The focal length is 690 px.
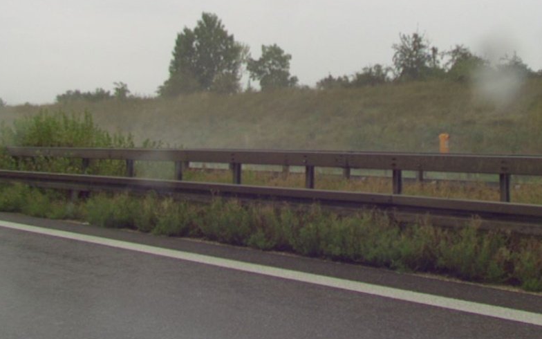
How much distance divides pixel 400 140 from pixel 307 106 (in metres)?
12.4

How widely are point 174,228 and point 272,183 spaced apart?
155 centimetres

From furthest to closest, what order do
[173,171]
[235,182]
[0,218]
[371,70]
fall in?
1. [371,70]
2. [173,171]
3. [0,218]
4. [235,182]

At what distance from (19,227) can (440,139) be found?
69.4ft

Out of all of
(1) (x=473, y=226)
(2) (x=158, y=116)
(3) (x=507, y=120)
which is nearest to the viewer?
(1) (x=473, y=226)

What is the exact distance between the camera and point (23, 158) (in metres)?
13.8

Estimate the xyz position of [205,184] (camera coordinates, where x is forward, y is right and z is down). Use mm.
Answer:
(11374, -1067, 226)

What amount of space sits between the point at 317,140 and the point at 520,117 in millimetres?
11455

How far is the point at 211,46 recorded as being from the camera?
7571 centimetres

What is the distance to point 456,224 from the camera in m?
7.16

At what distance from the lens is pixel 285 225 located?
8.39 m

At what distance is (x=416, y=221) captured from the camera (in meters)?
7.51

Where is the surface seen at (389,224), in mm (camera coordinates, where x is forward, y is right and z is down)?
(7749, 1333, 593)

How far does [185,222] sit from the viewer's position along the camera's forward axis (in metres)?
9.67

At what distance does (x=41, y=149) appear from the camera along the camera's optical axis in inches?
544

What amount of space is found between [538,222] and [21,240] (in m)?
9.64

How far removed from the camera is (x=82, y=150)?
40.2 feet

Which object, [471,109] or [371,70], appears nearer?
[471,109]

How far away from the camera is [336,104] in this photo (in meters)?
45.0

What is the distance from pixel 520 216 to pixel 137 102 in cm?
6028

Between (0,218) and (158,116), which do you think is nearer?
(0,218)

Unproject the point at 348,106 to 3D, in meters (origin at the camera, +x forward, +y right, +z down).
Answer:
(44.35, 5.05, -3.97)

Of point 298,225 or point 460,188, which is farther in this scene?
point 460,188
